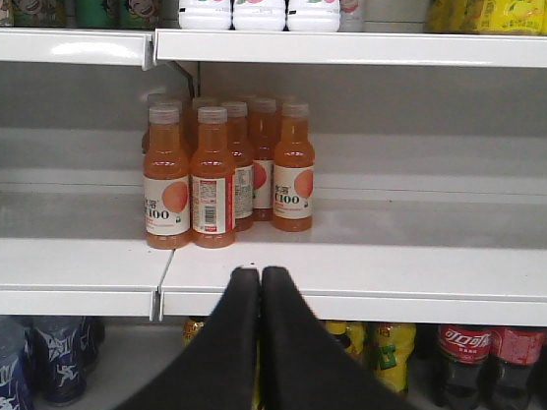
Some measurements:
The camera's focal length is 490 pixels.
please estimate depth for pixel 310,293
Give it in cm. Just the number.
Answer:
59.5
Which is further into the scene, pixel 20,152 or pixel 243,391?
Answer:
pixel 20,152
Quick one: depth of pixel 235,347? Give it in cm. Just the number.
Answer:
8.1
